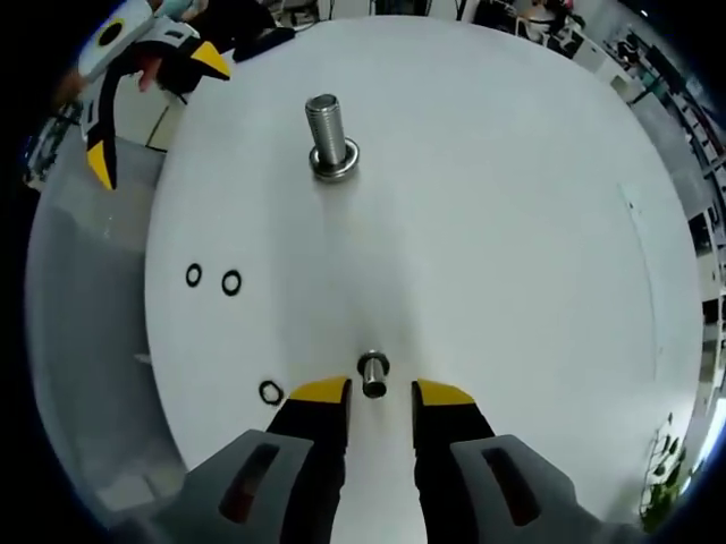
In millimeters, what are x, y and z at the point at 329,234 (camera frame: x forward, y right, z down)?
(160, -29, -29)

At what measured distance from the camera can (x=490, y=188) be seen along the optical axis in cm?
16.7

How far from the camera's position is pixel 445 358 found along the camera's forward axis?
143 millimetres

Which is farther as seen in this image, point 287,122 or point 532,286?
point 287,122

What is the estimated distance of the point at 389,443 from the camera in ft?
0.433

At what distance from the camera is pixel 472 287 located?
152mm

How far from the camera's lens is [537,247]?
0.518 ft

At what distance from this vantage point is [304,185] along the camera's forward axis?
6.59 inches

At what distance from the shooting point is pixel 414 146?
0.573 feet

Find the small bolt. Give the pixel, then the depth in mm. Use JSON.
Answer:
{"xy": [372, 376], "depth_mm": 119}

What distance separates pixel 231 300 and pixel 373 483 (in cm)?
16.7

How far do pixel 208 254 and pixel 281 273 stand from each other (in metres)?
0.070

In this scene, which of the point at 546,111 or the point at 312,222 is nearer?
the point at 312,222

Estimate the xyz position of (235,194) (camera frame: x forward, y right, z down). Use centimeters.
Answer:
(16.8, -11.3, -6.9)

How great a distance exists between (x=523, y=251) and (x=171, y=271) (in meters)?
0.289

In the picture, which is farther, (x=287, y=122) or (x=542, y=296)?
(x=287, y=122)

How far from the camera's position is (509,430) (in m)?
0.131

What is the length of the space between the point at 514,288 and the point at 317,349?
142 millimetres
